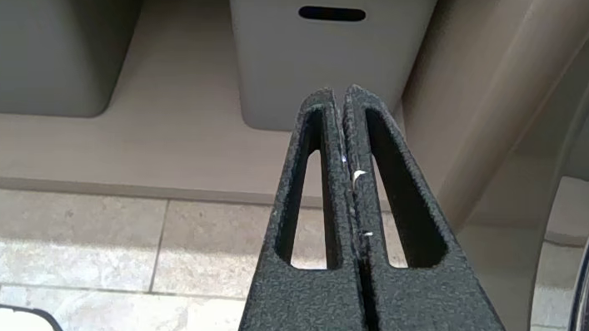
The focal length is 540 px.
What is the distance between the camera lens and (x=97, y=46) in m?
0.809

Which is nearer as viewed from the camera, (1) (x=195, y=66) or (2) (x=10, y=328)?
(2) (x=10, y=328)

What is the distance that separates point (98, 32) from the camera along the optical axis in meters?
0.802

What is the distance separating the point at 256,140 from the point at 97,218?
0.900 feet

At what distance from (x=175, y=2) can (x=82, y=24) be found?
1.059ft

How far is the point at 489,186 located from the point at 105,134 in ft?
1.947

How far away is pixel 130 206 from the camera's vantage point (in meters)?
0.849

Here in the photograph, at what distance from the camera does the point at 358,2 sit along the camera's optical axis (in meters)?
0.644

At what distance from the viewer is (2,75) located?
0.771 m

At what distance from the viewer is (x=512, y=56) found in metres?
0.516

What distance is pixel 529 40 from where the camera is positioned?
1.619ft

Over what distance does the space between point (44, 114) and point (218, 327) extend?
44.5 centimetres

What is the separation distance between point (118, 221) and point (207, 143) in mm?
181

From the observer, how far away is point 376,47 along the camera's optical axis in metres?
0.716

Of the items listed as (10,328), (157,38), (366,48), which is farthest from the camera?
(157,38)

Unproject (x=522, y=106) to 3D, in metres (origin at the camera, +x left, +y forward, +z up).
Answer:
(-0.242, 0.561, 0.063)

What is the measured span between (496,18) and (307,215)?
1.448 ft

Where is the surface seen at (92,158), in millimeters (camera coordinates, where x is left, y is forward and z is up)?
(319, 845, 12)

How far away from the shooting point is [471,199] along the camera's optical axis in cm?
71.5

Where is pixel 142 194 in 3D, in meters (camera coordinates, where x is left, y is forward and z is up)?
(0.239, 0.847, -0.044)

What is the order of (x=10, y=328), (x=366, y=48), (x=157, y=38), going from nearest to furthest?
1. (x=10, y=328)
2. (x=366, y=48)
3. (x=157, y=38)

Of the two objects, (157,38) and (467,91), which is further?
(157,38)

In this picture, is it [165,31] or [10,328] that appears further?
[165,31]
